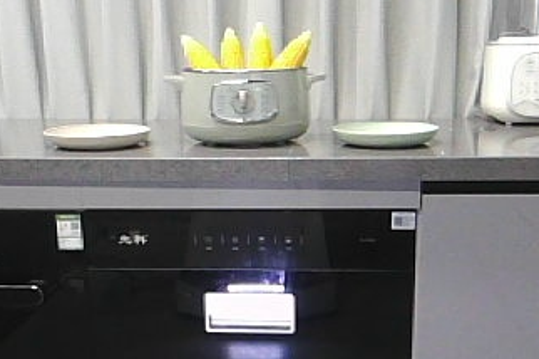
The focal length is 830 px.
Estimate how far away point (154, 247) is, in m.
1.47
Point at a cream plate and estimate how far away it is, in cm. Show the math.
Pixel: (71, 136)
Endpoints: (44, 135), (146, 135)
Apparent size = 146 - 44 = 102 px
True size ≈ 18.4 cm
Depth = focal length * true size / apparent size = 830 * 18.4 / 102 = 149.7 cm
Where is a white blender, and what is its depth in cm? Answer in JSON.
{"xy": [536, 51], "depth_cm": 171.4}
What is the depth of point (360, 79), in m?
1.97
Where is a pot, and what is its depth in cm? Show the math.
Pixel: (230, 106)
Endpoints: (182, 107), (309, 106)
Apparent size = sqrt((309 - 182)^2 + (107 - 106)^2) = 127 px
True size ≈ 23.5 cm
Depth = focal length * true size / apparent size = 830 * 23.5 / 127 = 153.6 cm
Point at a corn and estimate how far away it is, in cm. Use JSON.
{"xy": [293, 56], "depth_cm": 156.9}
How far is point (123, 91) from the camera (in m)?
2.00
